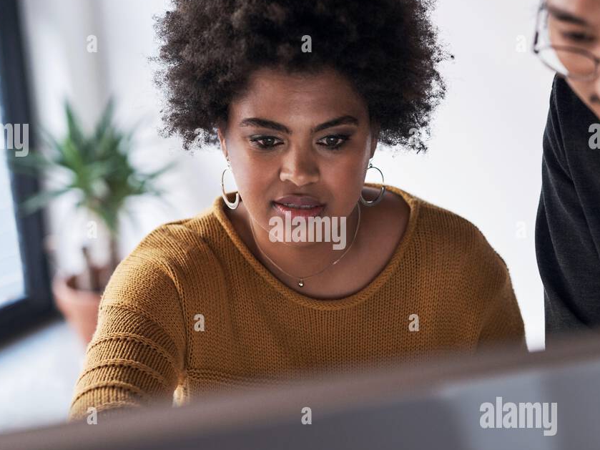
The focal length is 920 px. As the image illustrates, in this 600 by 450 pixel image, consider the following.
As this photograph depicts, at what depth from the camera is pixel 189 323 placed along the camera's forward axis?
86cm

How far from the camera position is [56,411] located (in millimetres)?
2564

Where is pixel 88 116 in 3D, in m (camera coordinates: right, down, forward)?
(-0.65, -0.33, 2.86)

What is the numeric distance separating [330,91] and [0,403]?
2085 mm

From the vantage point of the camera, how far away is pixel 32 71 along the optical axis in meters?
2.88

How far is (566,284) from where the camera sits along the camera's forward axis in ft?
2.44

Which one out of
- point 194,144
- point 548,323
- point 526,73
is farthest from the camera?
point 526,73

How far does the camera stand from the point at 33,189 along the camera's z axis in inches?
115

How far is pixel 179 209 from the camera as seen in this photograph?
2877 millimetres

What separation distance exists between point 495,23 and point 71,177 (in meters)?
1.77

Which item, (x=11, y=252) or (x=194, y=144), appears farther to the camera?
(x=11, y=252)

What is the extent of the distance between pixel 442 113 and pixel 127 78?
69.9 inches

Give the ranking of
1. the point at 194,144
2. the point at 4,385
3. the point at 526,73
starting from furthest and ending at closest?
1. the point at 4,385
2. the point at 526,73
3. the point at 194,144

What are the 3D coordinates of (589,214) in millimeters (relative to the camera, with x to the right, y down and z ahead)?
(222, -8, 705)

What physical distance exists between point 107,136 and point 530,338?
1.94 metres

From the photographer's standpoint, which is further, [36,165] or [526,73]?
[36,165]

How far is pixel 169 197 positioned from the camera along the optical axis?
2.89 m

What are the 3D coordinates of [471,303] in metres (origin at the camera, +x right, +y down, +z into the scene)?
(0.17, 0.08, 0.89)

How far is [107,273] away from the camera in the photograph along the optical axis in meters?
2.80

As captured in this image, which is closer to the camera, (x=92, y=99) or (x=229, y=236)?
(x=229, y=236)

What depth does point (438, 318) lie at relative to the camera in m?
0.89

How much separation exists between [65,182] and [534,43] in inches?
94.0

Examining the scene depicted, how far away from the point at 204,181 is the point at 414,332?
1.95 meters
